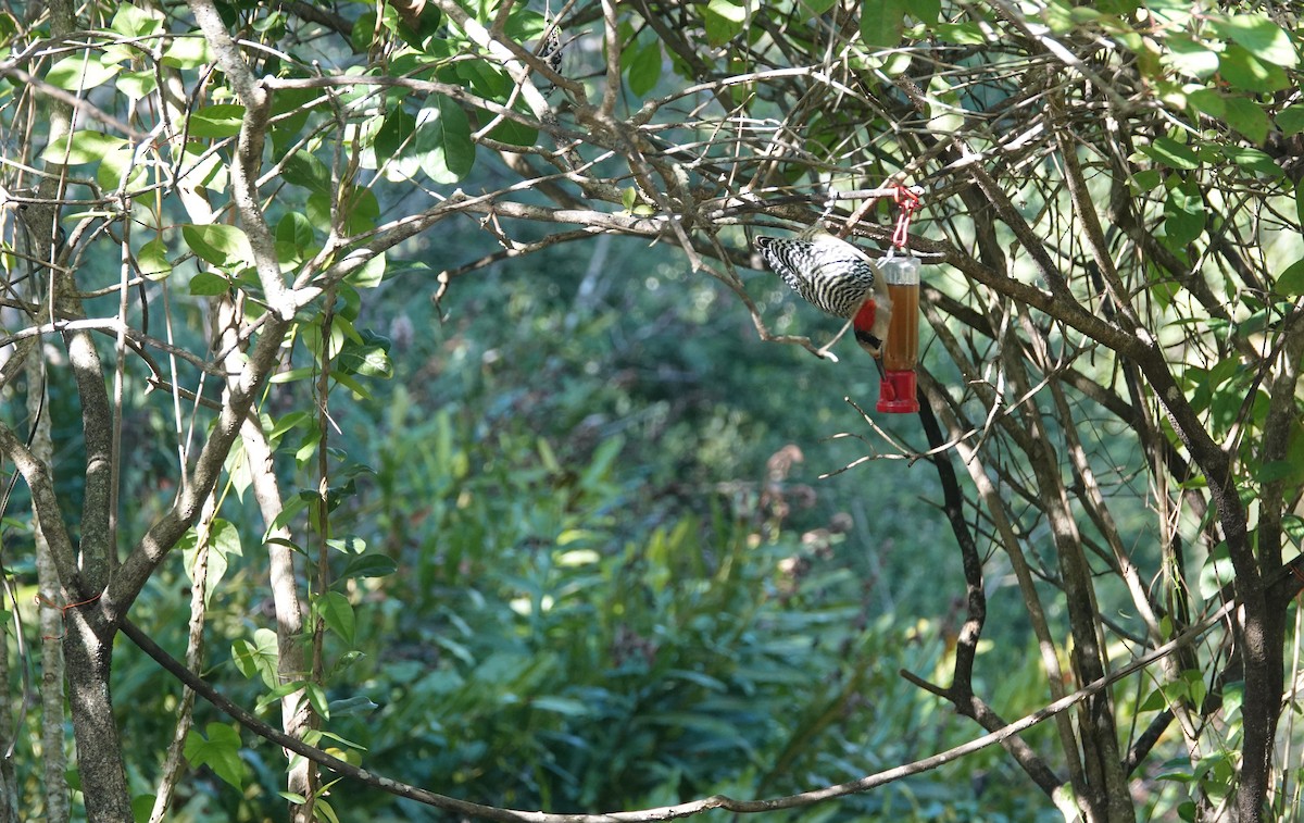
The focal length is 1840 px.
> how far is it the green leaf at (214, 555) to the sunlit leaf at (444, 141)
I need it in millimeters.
~568 mm
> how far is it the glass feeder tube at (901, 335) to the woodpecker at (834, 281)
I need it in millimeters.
~189 mm
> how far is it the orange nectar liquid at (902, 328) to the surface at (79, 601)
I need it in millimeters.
~958 mm
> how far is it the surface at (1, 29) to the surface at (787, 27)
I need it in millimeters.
~1040 mm
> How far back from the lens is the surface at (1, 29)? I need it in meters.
~2.232 m
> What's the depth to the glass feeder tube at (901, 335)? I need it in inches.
~83.6 in
